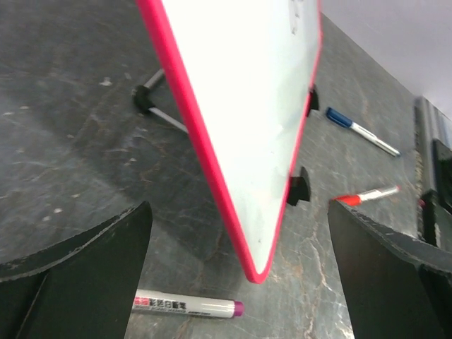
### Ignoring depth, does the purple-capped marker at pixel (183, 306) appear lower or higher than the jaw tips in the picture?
lower

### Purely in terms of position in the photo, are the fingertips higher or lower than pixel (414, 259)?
higher

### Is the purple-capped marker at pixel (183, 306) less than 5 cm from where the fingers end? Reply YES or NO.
NO

